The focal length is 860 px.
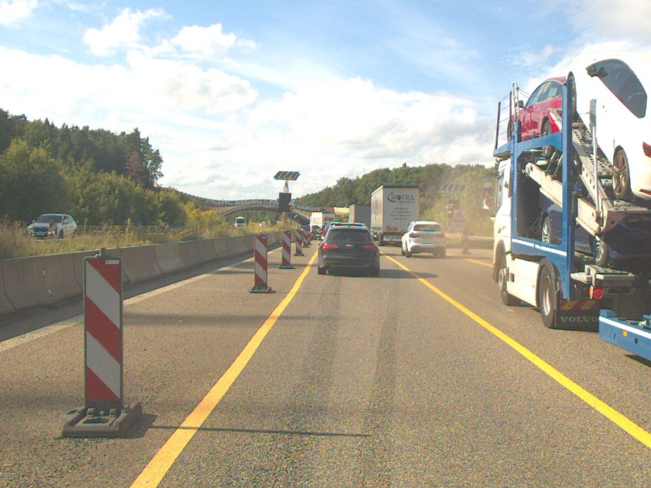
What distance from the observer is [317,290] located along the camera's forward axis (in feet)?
63.5

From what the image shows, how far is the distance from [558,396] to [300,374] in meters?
2.52

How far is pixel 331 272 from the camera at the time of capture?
87.6 feet

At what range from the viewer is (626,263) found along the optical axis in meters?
11.4

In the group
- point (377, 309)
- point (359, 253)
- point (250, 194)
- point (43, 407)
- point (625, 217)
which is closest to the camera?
point (43, 407)

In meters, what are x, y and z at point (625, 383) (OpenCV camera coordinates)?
(2.94, 1.31, 8.36)

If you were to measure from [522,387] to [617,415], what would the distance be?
1.40 metres

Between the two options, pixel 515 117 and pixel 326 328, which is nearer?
pixel 326 328

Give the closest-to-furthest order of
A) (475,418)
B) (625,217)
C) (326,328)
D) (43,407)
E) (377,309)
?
(43,407)
(475,418)
(625,217)
(326,328)
(377,309)

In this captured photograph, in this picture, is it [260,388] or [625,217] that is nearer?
[260,388]

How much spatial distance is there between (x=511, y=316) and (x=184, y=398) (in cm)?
846

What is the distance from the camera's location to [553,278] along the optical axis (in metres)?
12.9

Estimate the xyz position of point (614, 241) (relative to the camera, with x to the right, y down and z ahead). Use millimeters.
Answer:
(3869, -32, 11394)

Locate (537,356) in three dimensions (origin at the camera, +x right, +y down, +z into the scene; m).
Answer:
(2.51, 1.28, 10.14)

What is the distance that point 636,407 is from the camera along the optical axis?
7214 millimetres

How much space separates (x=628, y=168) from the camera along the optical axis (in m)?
11.0

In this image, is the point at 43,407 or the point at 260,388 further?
the point at 260,388

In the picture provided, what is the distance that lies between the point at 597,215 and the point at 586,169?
645mm

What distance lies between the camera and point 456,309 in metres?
15.8

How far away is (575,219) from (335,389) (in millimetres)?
5336

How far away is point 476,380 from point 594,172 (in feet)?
14.5

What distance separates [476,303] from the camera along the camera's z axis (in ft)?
55.9

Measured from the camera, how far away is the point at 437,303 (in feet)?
55.1
